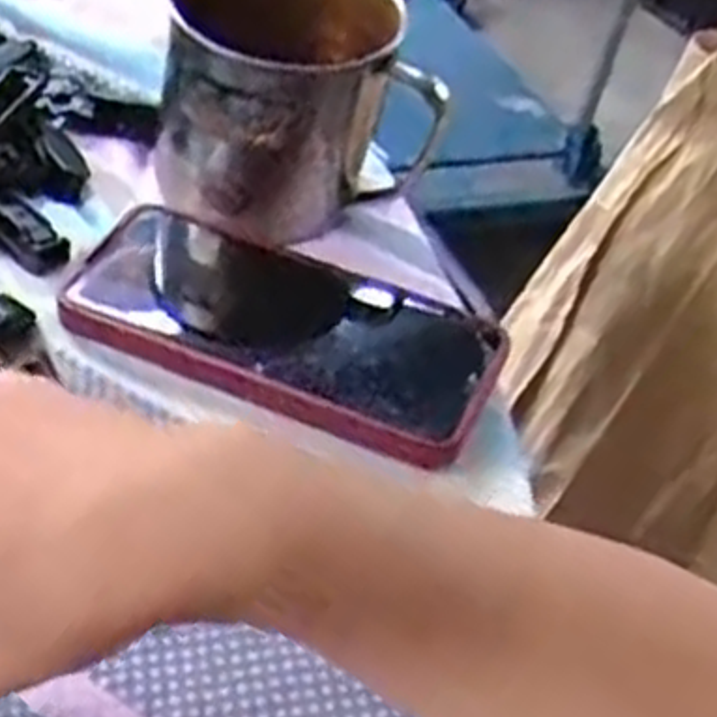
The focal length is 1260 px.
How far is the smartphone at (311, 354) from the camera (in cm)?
46.7
